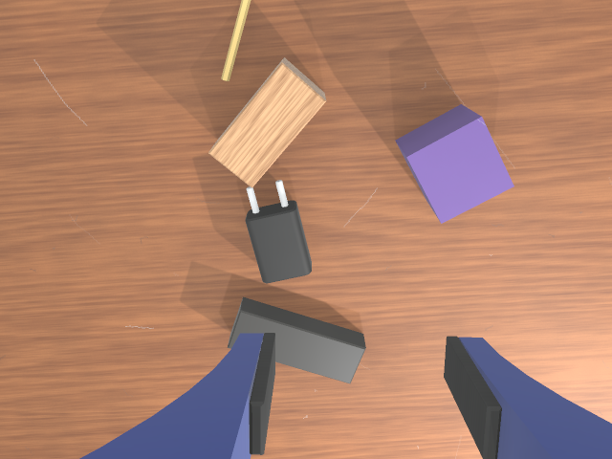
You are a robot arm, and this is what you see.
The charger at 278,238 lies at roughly thirty-seven centimetres from the camera.
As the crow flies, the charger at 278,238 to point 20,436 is twenty-seven centimetres.
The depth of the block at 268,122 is thirty-three centimetres.
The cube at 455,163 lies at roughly thirty-three centimetres from the camera.
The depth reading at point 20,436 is forty-five centimetres.
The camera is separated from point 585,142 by thirty-seven centimetres.
